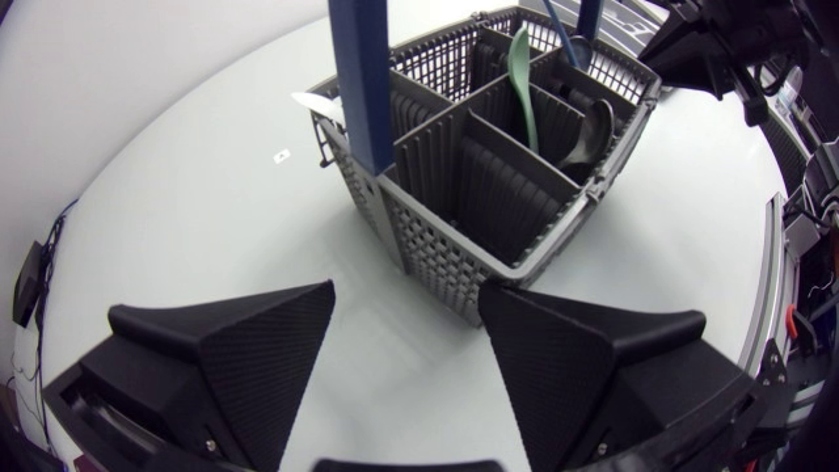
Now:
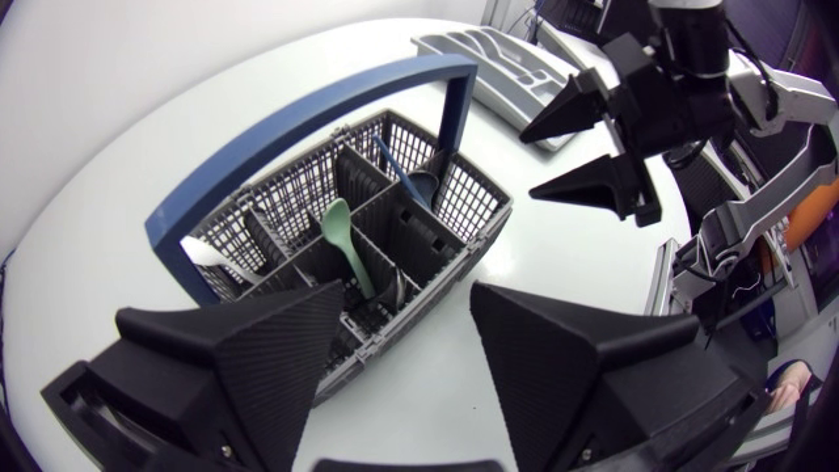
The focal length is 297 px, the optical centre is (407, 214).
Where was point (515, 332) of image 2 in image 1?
on the gripper
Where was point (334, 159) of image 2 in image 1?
[473, 45]
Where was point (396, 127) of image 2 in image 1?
[527, 24]
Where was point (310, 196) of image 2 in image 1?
[442, 86]
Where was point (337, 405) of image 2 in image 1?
[465, 342]
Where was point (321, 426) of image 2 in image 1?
[439, 372]
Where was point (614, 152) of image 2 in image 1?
[715, 107]
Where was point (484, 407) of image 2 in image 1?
hidden
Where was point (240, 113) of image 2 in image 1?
hidden
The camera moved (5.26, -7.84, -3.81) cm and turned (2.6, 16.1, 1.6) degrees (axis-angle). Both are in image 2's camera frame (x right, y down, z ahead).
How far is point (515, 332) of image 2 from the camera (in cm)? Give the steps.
Same point in image 1: it moves with the camera, so can't triangulate
Depth ≈ 7.5 cm
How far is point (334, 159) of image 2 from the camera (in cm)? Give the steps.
Same point in image 1: (473, 45)
Lens distortion: too large to triangulate
Depth ≈ 26.2 cm
